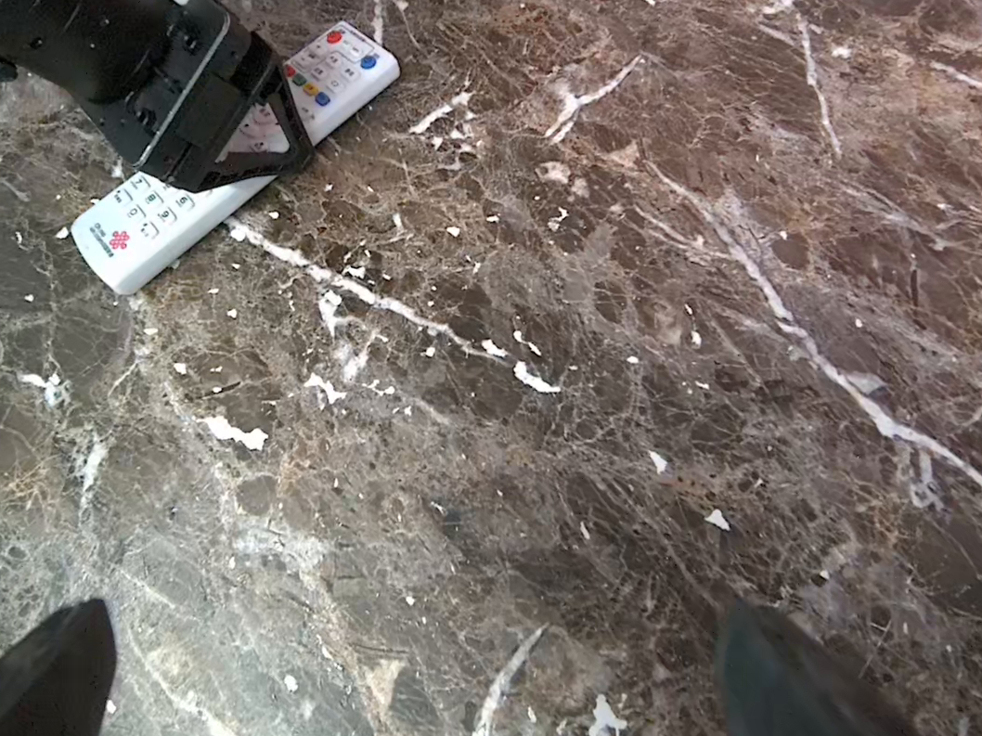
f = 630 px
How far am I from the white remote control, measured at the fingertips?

26.9 cm

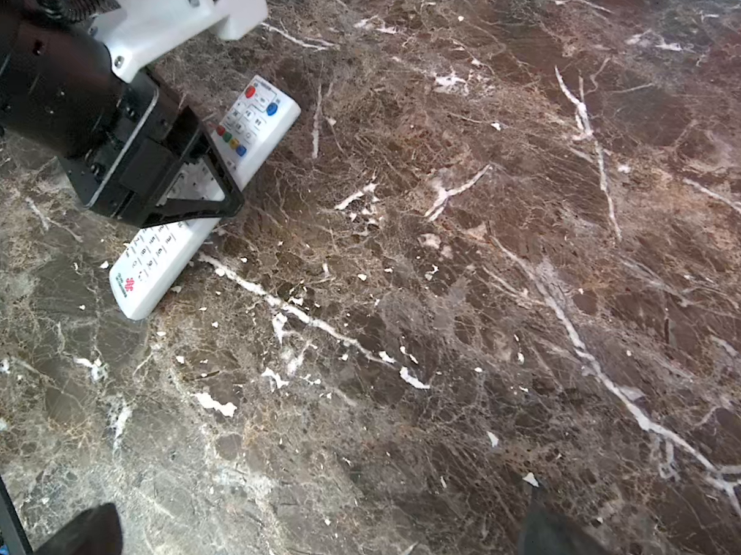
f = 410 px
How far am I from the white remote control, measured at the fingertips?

24.4 cm

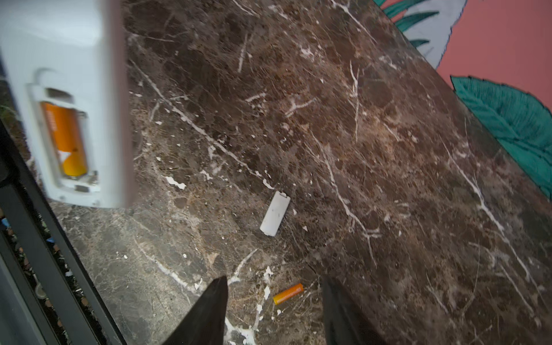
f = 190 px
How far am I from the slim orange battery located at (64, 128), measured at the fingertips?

14.0 cm

